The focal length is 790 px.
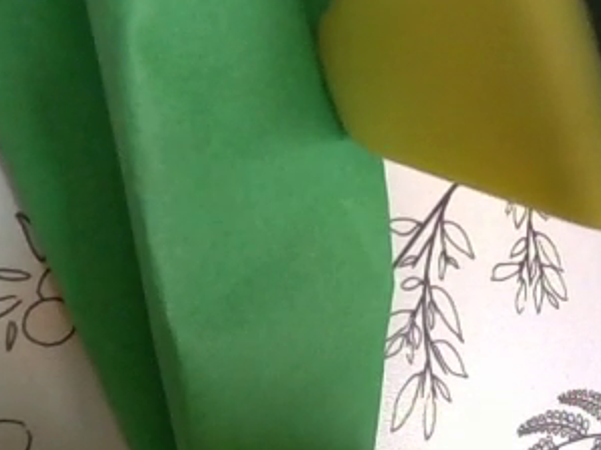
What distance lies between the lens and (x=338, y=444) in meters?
0.096

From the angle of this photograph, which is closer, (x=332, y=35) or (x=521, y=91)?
(x=521, y=91)

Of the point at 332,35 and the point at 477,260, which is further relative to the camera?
the point at 477,260

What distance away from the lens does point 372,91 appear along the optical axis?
0.276ft

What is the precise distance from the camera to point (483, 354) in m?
0.109

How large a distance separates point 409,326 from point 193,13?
48mm

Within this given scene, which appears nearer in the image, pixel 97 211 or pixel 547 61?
pixel 547 61

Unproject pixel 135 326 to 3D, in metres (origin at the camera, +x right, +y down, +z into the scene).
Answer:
(-0.017, 0.011, 0.085)

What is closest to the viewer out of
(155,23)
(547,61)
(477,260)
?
(547,61)

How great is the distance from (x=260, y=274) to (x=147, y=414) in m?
0.019

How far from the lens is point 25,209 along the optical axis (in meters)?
0.081

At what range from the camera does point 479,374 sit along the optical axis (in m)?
0.108

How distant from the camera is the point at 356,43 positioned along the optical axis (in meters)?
0.083

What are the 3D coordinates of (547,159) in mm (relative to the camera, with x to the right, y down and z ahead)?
(21, -6, 66)

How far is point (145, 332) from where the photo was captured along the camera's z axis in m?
0.085

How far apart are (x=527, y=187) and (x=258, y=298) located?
0.111ft

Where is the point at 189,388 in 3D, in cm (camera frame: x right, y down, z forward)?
(-1.2, 1.8, 8.5)

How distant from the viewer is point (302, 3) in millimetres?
91

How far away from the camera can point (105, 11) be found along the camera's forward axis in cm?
8.0

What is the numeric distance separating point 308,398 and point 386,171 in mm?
31

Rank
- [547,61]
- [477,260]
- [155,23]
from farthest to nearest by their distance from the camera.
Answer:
[477,260], [155,23], [547,61]
